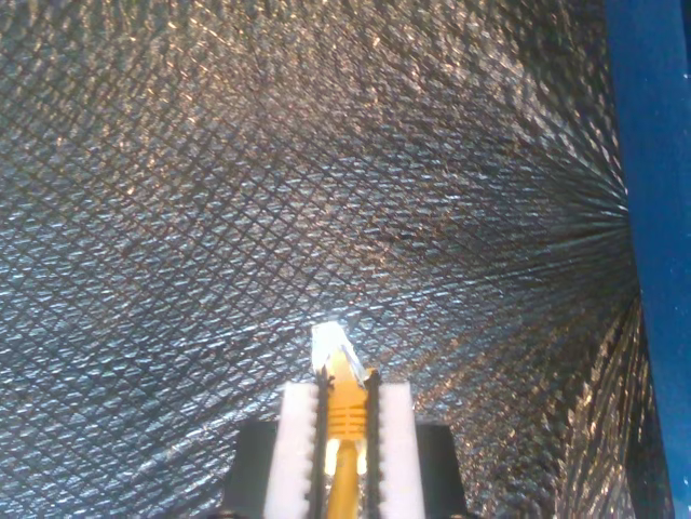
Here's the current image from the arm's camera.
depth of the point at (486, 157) The depth is 0.380 meters.
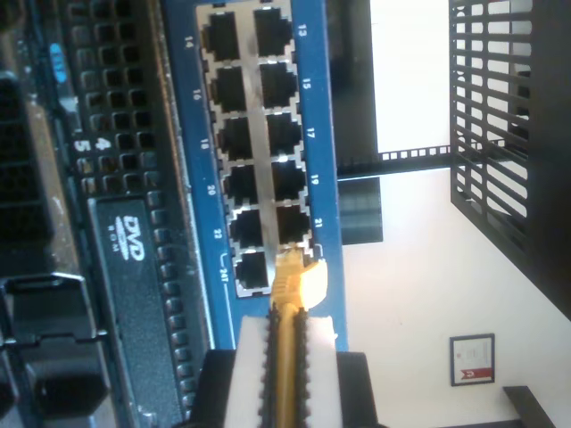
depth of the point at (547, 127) The depth is 0.353 meters.
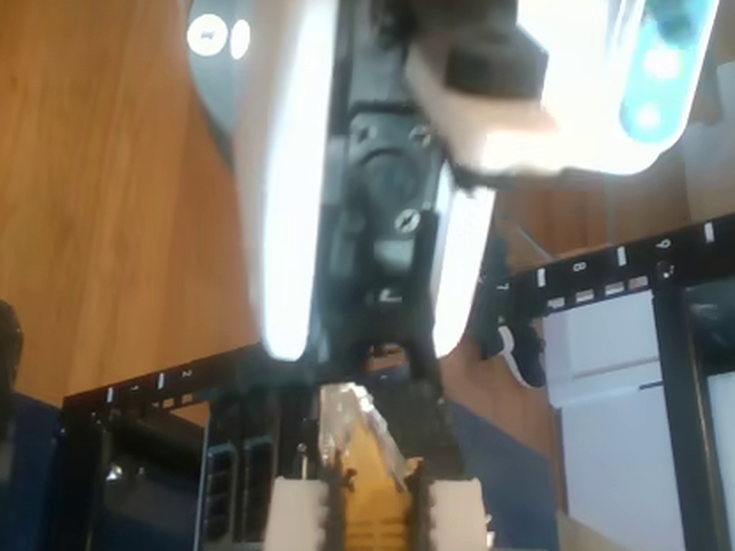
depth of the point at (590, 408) The depth is 3.988 meters.
